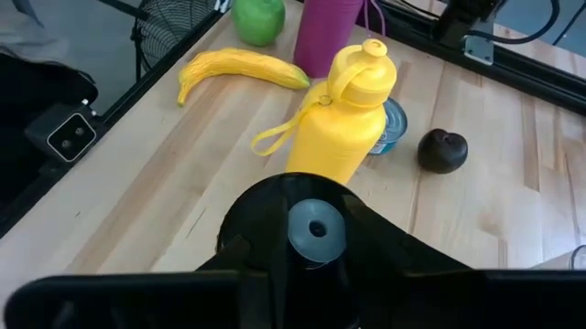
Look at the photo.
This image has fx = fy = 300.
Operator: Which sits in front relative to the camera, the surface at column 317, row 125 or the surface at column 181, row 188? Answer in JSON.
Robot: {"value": "surface at column 317, row 125"}
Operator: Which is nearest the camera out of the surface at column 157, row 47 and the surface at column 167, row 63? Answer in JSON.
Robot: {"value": "surface at column 167, row 63"}
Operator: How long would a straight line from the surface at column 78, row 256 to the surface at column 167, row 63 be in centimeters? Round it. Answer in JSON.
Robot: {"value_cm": 27}
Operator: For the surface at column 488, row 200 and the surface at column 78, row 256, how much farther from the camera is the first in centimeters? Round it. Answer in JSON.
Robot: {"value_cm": 10}
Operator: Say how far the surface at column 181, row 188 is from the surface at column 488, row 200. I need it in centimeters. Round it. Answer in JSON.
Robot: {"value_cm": 38}
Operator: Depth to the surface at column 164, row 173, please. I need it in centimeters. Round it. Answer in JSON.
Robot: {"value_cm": 34}
